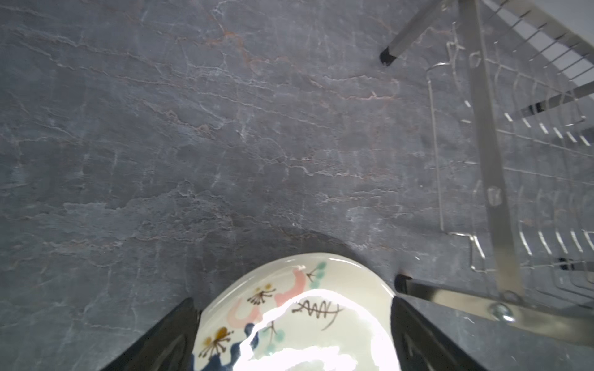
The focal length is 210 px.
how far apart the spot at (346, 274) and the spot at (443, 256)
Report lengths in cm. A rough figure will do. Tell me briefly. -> The distance is about 14cm.
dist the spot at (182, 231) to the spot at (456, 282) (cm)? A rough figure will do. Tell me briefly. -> Around 27cm, point to point.
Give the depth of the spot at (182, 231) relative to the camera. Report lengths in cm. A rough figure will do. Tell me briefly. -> The camera is 14cm from the spot at (182, 231).
